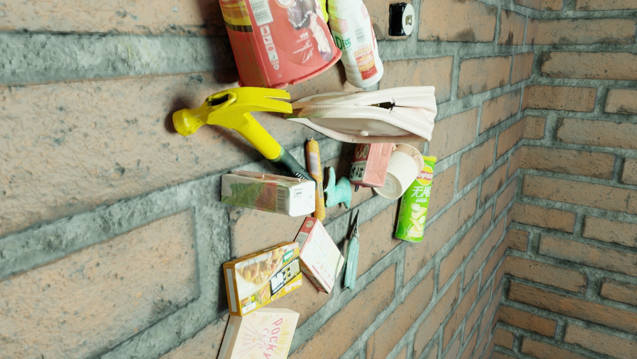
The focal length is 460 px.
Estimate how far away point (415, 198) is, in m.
1.105
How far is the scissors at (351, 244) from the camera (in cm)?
94.2
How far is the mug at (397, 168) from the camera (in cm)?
99.9
